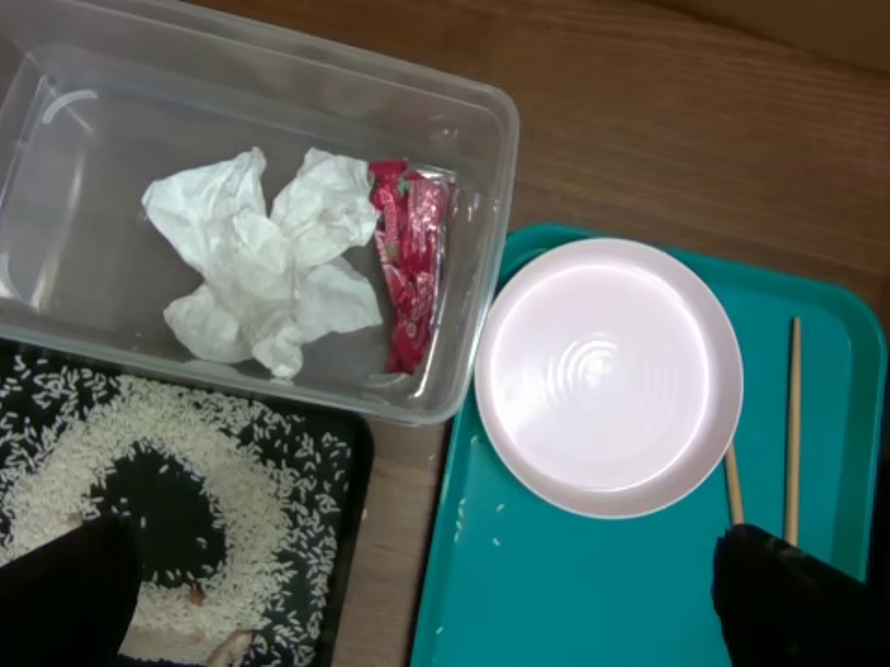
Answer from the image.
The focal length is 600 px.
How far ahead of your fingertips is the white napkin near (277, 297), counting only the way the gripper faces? 26.3 centimetres
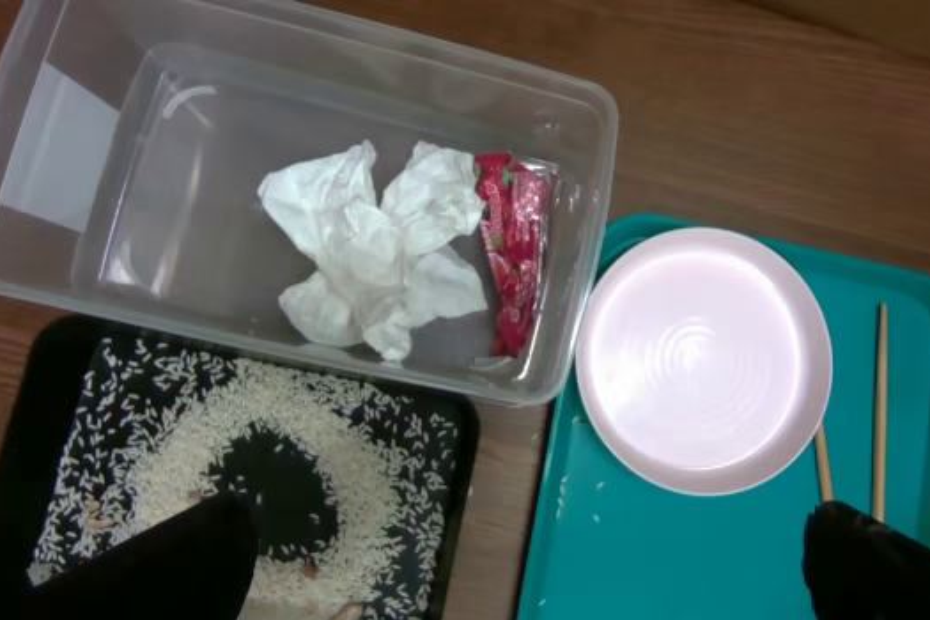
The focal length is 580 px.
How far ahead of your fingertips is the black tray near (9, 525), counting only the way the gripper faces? 18.9 centimetres
